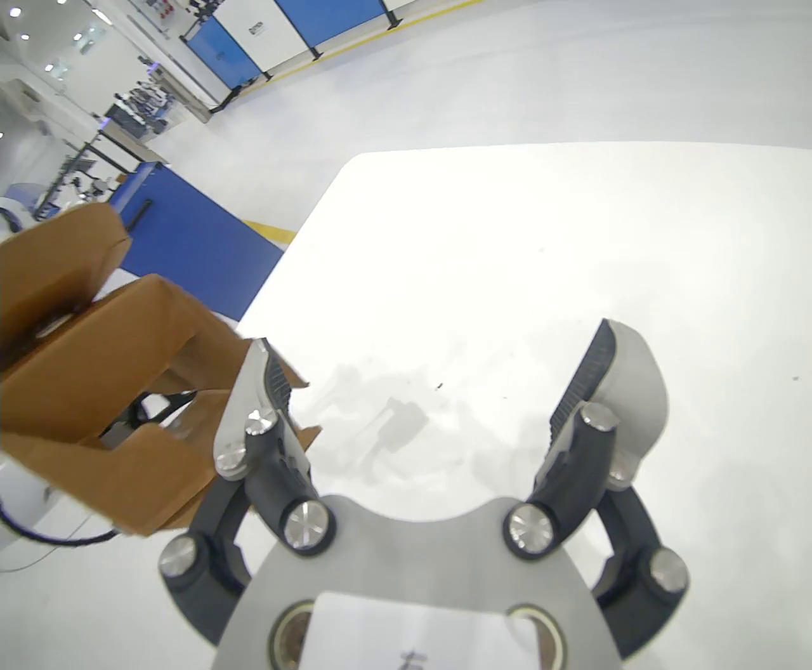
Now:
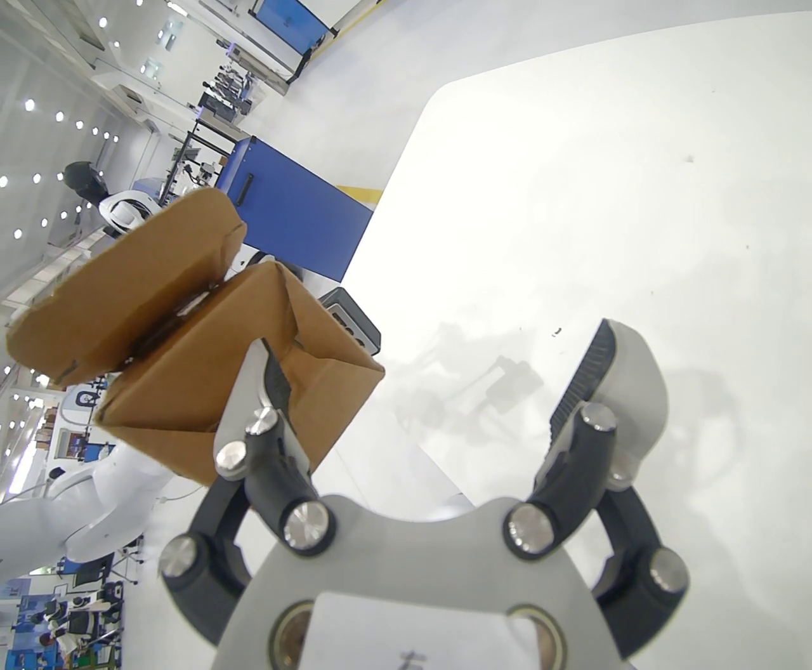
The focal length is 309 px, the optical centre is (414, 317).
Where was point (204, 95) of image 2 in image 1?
[113, 107]
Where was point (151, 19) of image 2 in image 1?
[71, 21]
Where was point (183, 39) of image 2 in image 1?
[102, 47]
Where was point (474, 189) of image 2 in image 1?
[379, 244]
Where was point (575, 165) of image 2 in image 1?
[459, 236]
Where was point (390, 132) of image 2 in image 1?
[312, 179]
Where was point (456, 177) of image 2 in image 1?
[364, 231]
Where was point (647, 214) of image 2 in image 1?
[508, 281]
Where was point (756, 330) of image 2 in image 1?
hidden
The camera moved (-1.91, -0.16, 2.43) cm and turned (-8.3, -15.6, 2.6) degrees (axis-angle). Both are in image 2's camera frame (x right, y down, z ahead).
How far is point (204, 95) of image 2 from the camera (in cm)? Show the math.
Match in image 1: (113, 107)
Lens distortion: too large to triangulate
Estimated depth ≈ 463.6 cm
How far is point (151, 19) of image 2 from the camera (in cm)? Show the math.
Match in image 1: (71, 21)
Lens distortion: too large to triangulate
Estimated depth ≈ 402.7 cm
